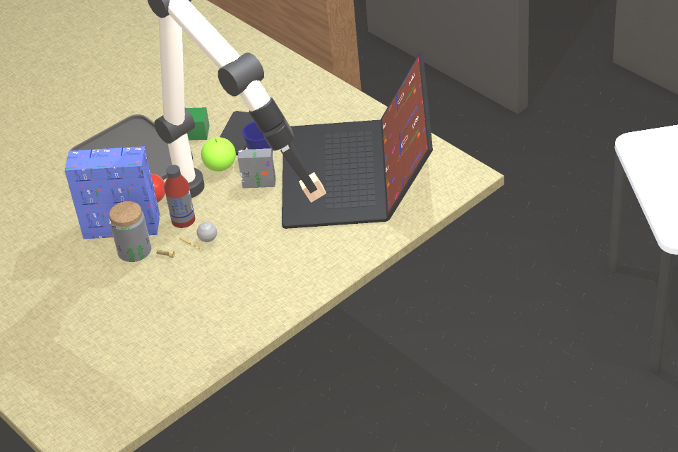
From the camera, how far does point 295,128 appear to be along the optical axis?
3.39 m

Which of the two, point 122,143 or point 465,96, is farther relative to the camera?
point 465,96

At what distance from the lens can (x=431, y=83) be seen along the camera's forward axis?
181.99 inches

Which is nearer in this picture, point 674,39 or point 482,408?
point 482,408

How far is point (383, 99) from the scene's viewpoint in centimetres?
458.3

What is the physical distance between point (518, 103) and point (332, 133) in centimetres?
122.7

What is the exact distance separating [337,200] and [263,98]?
0.50m

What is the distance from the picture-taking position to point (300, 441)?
3.58 m

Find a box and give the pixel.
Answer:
(110, 187)

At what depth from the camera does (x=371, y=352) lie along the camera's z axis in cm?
378.6

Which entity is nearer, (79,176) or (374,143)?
(79,176)

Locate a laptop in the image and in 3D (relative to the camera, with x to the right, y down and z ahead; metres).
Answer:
[361,161], at (0.053, -0.149, 3.283)

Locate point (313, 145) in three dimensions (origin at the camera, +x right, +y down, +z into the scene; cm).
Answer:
(-5.9, -18.9, 334.2)

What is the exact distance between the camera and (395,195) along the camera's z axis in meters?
3.13

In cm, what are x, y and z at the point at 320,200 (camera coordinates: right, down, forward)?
(-4.2, -5.6, 319.5)

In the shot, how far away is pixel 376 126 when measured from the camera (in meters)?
3.38

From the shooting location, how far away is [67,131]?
347.4 cm

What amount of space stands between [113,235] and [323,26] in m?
1.41

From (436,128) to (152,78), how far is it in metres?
1.15
